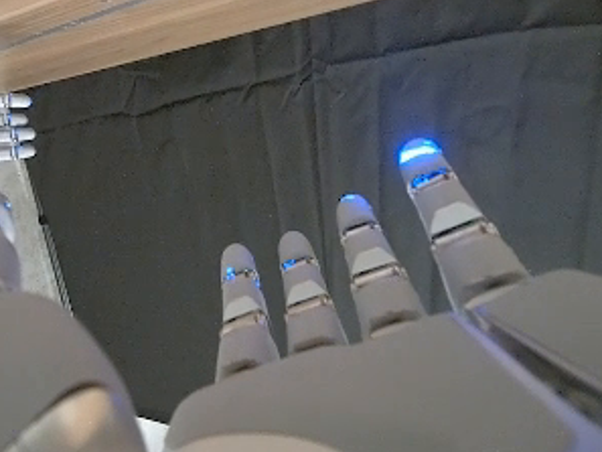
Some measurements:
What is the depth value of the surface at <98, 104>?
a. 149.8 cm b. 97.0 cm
b.
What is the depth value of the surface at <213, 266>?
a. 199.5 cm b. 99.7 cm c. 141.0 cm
b.
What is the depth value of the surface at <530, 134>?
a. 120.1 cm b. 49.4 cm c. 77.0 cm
c.
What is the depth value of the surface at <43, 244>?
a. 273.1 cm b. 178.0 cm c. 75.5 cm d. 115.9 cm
d.
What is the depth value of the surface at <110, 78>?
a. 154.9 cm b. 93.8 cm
b.
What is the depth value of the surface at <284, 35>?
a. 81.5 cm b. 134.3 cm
a.
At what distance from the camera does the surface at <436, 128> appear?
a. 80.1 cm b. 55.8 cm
a.
